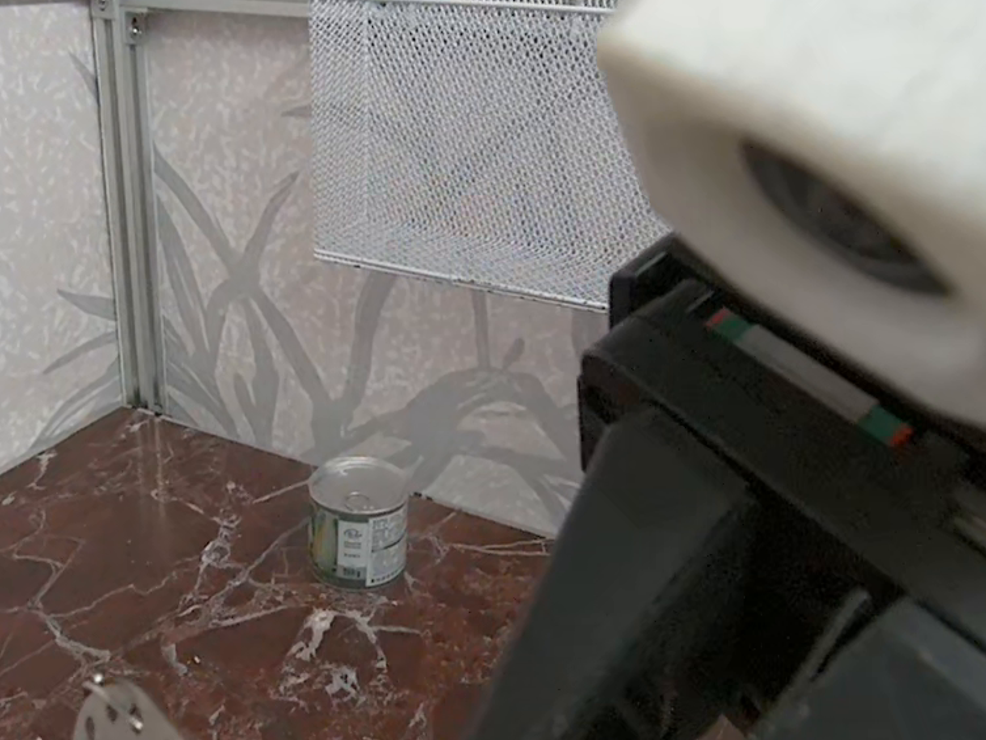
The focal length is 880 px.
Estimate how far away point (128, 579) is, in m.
0.638
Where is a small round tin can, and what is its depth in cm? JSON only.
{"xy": [356, 489], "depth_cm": 63.9}
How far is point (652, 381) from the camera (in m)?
0.125
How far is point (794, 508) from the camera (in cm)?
11.1
